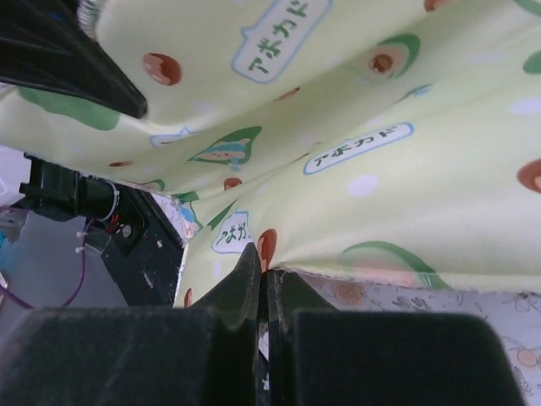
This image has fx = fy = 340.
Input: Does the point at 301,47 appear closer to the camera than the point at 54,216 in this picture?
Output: Yes.
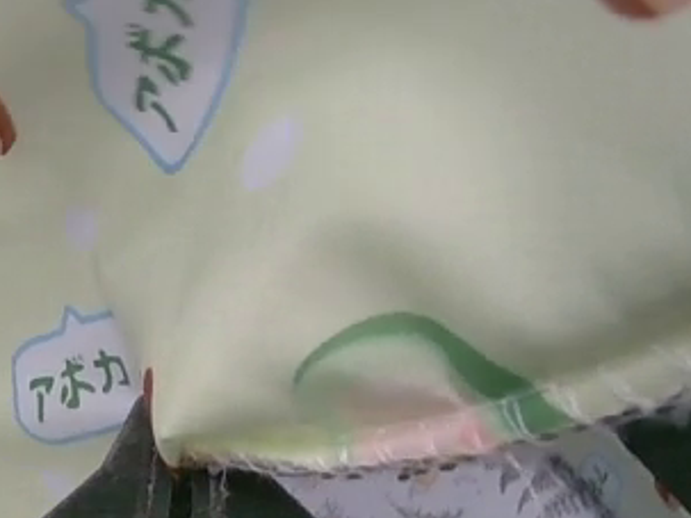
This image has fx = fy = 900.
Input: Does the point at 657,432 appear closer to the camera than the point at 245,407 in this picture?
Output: No.
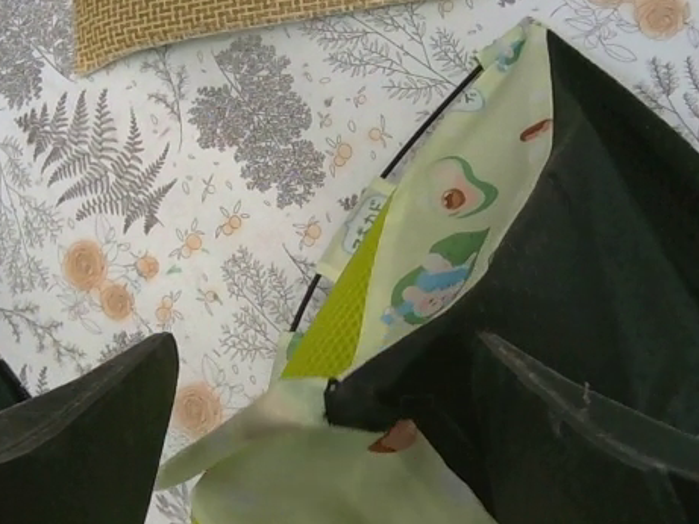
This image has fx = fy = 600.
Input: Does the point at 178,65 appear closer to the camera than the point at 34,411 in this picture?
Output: No.
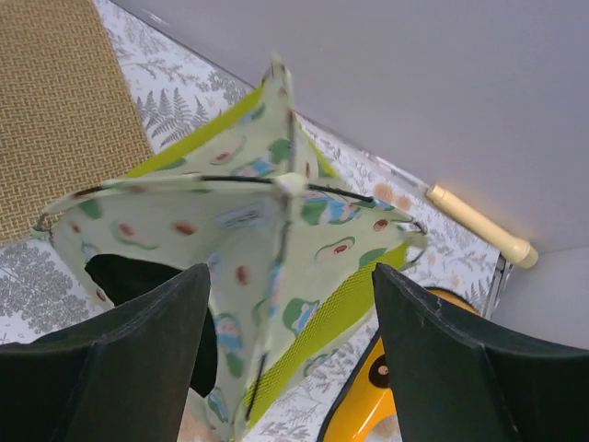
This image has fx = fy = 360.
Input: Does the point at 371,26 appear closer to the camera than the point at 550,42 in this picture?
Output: No.
